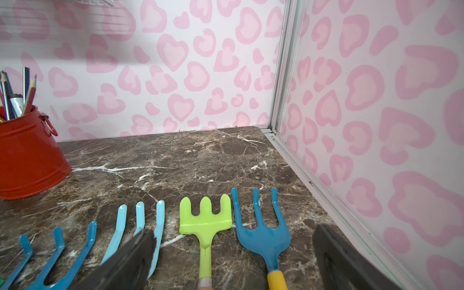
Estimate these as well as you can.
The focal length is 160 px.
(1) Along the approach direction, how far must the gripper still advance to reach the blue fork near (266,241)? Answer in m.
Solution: Approx. 0.073 m.
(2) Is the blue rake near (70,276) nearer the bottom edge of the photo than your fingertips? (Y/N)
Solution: Y.
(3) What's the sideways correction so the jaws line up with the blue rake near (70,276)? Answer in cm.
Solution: Left 17.4 cm.
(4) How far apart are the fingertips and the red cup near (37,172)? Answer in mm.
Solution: Approx. 364 mm.
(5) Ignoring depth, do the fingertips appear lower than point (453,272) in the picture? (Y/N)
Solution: N.
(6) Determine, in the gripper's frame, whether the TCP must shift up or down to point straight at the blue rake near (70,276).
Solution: Down.
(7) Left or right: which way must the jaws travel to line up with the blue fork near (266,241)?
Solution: Right.
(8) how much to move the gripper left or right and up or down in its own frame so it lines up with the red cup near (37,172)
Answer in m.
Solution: Left 0.322 m, down 0.068 m.
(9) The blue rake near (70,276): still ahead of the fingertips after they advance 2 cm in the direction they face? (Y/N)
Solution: Y.
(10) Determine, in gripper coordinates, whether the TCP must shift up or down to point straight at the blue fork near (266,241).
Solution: Down.
